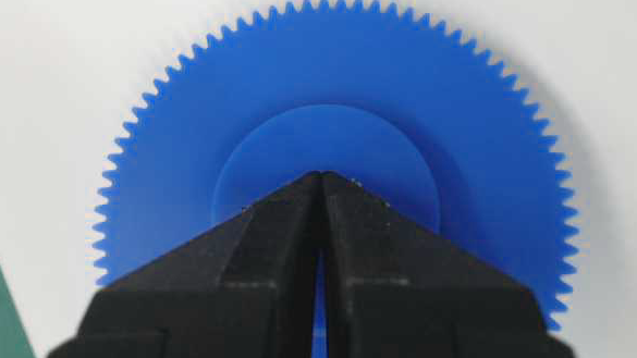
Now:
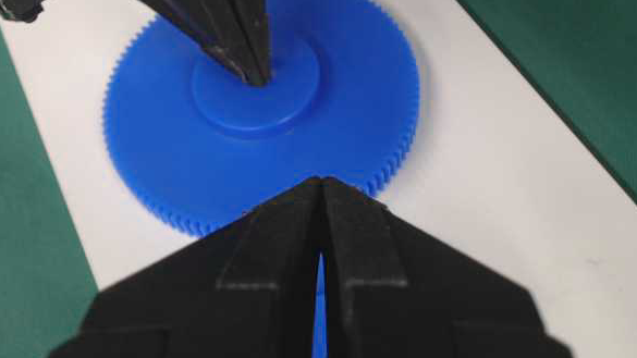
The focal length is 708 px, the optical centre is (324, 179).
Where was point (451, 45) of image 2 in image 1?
out of view
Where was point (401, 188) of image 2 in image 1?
hidden
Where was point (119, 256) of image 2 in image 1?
[25, 199]
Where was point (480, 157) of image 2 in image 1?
[606, 37]
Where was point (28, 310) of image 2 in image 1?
out of view
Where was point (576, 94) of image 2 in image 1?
out of view
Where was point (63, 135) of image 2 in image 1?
out of view
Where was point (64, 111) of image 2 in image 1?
out of view
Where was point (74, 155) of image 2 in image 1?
out of view
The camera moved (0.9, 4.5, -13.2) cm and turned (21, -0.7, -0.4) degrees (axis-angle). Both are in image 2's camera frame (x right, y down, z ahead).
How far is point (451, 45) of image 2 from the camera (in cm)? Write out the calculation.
In image 1: out of view, so can't triangulate
Estimated depth ≈ 36.5 cm
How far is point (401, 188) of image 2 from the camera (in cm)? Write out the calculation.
In image 1: hidden, so can't triangulate
Estimated depth ≈ 32.8 cm
